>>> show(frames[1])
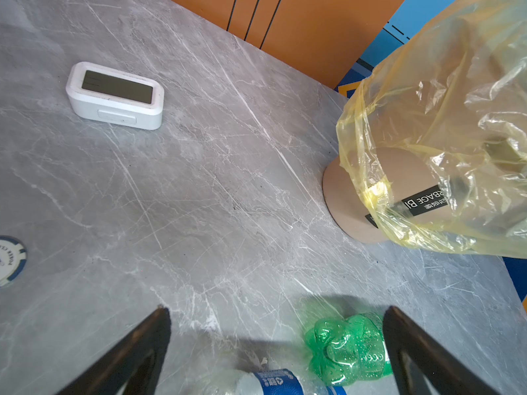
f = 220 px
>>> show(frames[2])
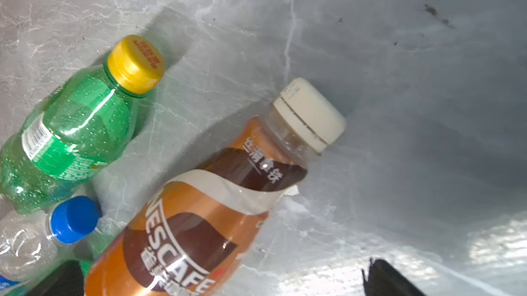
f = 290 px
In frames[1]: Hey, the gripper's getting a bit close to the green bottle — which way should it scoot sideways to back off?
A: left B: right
A

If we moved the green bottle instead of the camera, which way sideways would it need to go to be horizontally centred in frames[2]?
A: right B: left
A

